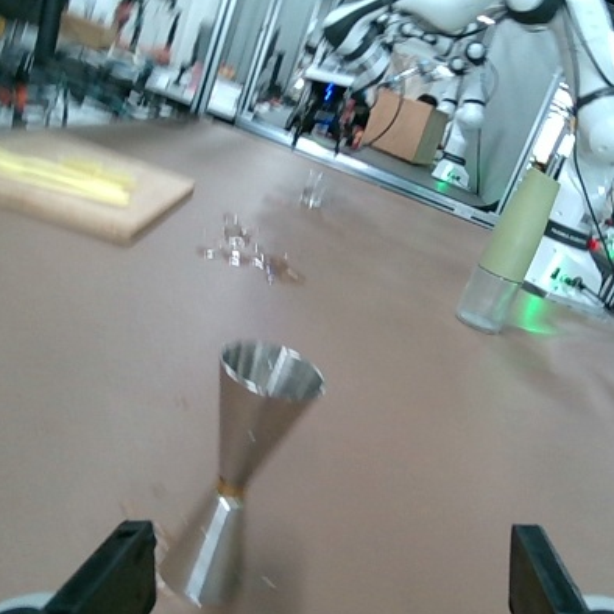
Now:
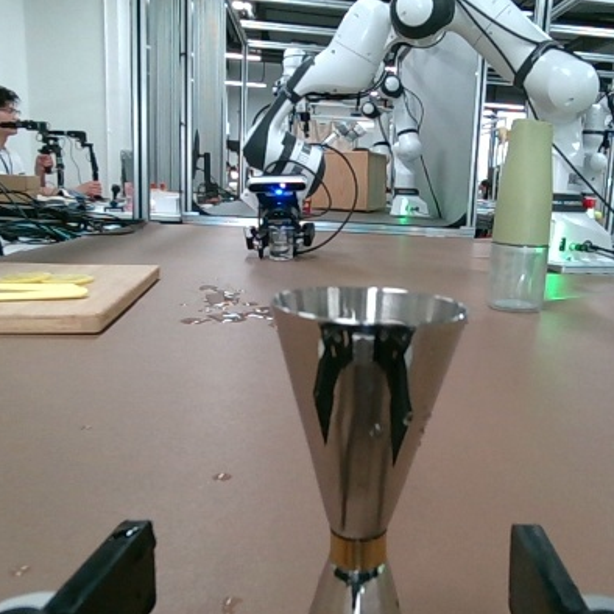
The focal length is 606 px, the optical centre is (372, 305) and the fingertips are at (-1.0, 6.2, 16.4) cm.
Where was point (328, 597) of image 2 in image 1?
[209, 507]
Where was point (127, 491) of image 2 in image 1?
[115, 392]
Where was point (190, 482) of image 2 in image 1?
[160, 398]
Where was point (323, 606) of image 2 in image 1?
[205, 510]
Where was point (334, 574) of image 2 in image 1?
[216, 496]
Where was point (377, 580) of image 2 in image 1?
[236, 507]
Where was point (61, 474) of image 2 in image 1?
[75, 366]
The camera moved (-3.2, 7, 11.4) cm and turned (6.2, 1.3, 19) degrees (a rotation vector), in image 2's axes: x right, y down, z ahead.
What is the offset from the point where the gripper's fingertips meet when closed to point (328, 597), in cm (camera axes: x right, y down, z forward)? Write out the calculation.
Same point in image 1: (209, 507)
Lens distortion: small
With the camera's turn undone = (209, 507) rotated by (-6.2, -1.3, -19) degrees = (276, 631)
Parallax in x = 276 - 328 = -52 px
Pixels from centre = 276 - 372 = -96 px
Depth = (focal length * move right - pixels from centre * move ahead) / parallax = (606 * (-3.2) - (-96) * 11.4) / (-52) = (-1939.2 - (-1094.4)) / (-52) = -844.8 / (-52) = 16.2 cm
Right of the camera = (x - centre x) * depth / focal length = (328 - 372) * 16.2 / 606 = -1.2 cm
Down from the camera = (y - centre y) * depth / focal length = (597 - 305) * 16.2 / 606 = 7.8 cm
Offset = (right, down, depth) - fingertips = (-1.2, 7.8, 16.2) - (-1.0, 6.2, 16.4) = (-0.2, 1.6, -0.2) cm
Between the fingers? maybe
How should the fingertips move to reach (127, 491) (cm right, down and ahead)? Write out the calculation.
Same point in image 1: (115, 392)
Lens distortion: small
With the camera's turn undone = (115, 392) rotated by (-6.2, -1.3, -19) degrees = (146, 546)
Parallax in y = 546 - 491 = 55 px
Pixels from centre = 546 - 305 = 241 px
Depth = (focal length * move down - pixels from centre * move ahead) / parallax = (606 * 7 - 241 * 11.4) / 55 = (4242 - 2747.4) / 55 = 1494.6 / 55 = 27.2 cm
Right of the camera ≈ -11.1 cm
Down from the camera ≈ 8.4 cm
Offset = (right, down, depth) - fingertips = (-11.1, 8.4, 27.2) - (-1.0, 6.2, 16.4) = (-10.1, 2.2, 10.8) cm
Between the fingers? no
